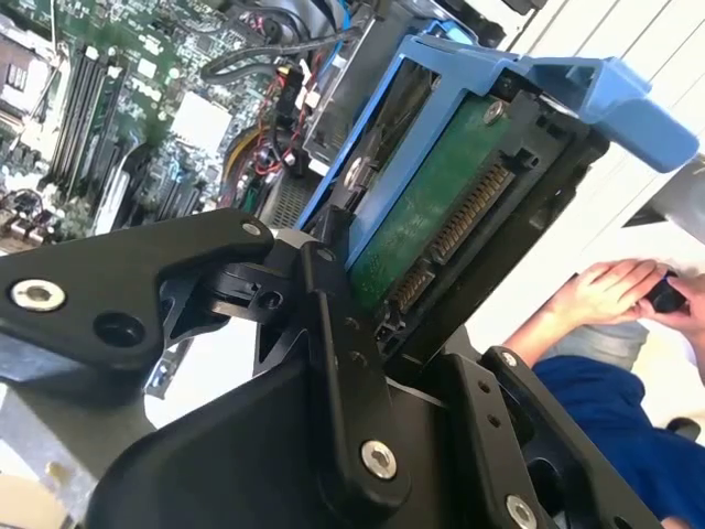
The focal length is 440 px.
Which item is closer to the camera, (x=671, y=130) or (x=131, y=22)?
(x=671, y=130)

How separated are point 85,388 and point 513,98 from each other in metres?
0.098

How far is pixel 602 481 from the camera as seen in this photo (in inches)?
3.53

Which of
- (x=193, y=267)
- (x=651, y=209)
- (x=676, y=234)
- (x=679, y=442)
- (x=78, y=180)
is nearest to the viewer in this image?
(x=193, y=267)

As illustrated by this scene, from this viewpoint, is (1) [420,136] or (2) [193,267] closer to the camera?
(2) [193,267]

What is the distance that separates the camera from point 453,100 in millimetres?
109

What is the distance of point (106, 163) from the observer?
417mm

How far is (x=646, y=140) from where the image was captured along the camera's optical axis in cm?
7.8

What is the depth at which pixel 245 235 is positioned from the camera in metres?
0.106

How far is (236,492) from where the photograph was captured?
0.192 ft

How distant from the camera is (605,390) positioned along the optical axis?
76.0cm

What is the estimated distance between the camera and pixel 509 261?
0.099 m

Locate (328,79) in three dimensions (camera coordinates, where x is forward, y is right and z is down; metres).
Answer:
(0.329, -0.017, -0.138)

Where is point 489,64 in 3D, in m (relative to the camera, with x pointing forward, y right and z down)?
(0.099, 0.032, -0.045)

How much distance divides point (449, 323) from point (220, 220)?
2.42 inches

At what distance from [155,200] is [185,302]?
39.3 centimetres

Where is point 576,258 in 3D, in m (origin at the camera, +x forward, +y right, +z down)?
(0.506, 0.263, -0.005)

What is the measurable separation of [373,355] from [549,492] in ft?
0.177

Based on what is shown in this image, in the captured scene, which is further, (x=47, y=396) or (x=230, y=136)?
(x=230, y=136)

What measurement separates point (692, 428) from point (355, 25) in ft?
3.339

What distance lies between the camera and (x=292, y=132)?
362mm

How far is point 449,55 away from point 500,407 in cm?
9.5

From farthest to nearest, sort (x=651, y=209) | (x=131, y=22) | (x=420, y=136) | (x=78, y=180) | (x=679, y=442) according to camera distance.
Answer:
(x=679, y=442) → (x=651, y=209) → (x=78, y=180) → (x=131, y=22) → (x=420, y=136)
